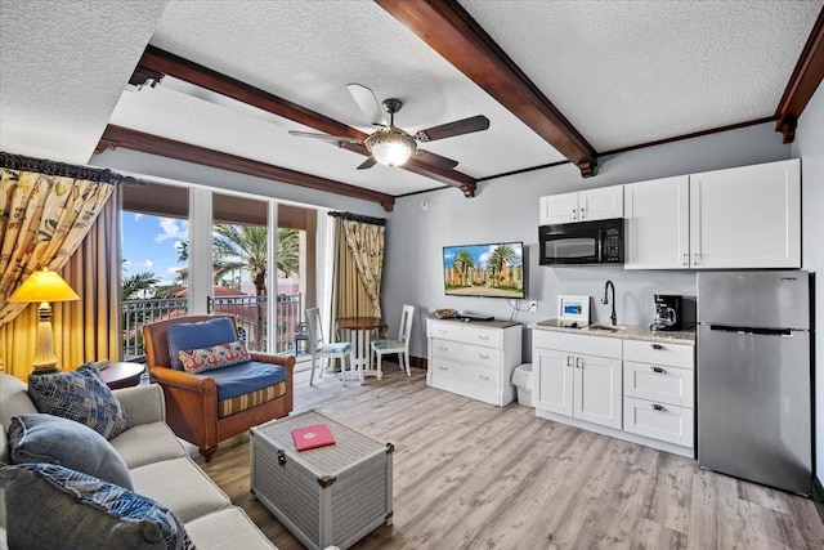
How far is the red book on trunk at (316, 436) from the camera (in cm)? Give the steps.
Edges: (293, 441), (332, 433)
Actual size ≈ 22.2 cm
Apparent size = √((332 - 293)² + (441 - 433)²) = 40 px
Focal length ≈ 370 px
Distance from the camera = focal length × actual size / apparent size = 370 × 22.2 / 40 = 205.3 cm
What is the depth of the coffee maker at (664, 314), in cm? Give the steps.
Edges: (666, 294), (666, 331)
Actual size ≈ 30.9 cm
Apparent size = 331 - 294 = 37 px
Distance from the camera = focal length × actual size / apparent size = 370 × 30.9 / 37 = 309.0 cm
